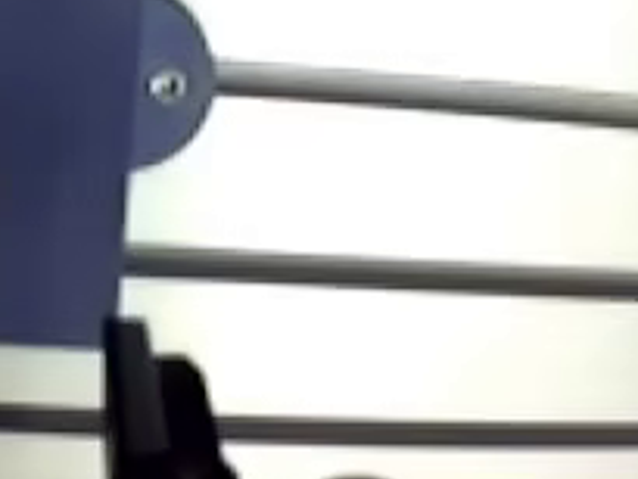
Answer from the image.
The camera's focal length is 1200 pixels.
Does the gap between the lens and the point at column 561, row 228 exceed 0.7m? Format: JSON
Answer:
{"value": false}
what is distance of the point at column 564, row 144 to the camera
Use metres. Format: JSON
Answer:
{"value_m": 0.310}
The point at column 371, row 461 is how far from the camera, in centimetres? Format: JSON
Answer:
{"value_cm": 34.2}
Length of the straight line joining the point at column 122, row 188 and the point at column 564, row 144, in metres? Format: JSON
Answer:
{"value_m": 0.138}
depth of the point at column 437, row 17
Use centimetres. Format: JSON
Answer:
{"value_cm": 28.9}
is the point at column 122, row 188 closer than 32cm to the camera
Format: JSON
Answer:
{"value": true}
